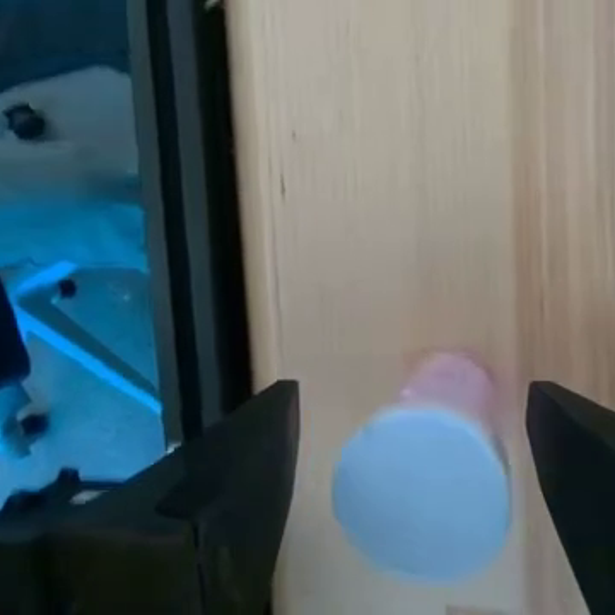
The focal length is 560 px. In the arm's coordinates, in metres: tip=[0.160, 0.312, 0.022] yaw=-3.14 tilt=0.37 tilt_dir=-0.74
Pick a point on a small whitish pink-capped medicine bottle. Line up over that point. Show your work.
Small whitish pink-capped medicine bottle: at (419, 489)
Where the gripper would land: (426, 396)
Gap right in the picture: about 0.004 m
Gap up in the picture: about -0.007 m
Picture right, in the arm's axes = (cos(yaw), sin(yaw)) = (cos(-3.14), sin(-3.14)) = (-1.000, -0.002)
Picture up, in the arm's axes = (-sin(yaw), cos(yaw)) = (0.002, -1.000)
Move = gap right * picture right + gap up * picture up = 0.004 * (-1.000, -0.002) + (-0.007) * (0.002, -1.000) = (-0.004, 0.007) m
New position = tip + move = (0.160, 0.312) + (-0.004, 0.007) = (0.156, 0.319) m
Distance to move = sqrt((-0.004)^2 + 0.007^2) = 0.008 m
Lined up already (within 0.02 m)? 0.008 < 0.02, so yes
